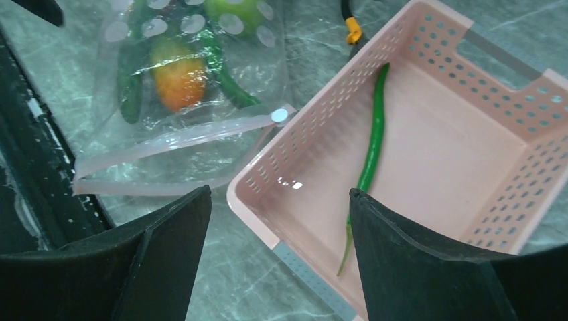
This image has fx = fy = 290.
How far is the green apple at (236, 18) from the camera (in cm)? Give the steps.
Actual size ~ 6.2 cm
Opposite edges: (209, 18), (264, 18)
Size in pixels = 264 - 209 = 55 px
Depth = focal length * actual size / size in pixels = 290 * 6.2 / 55 = 32.7 cm
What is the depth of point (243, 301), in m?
0.30
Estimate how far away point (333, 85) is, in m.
0.28
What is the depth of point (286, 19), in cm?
40.2
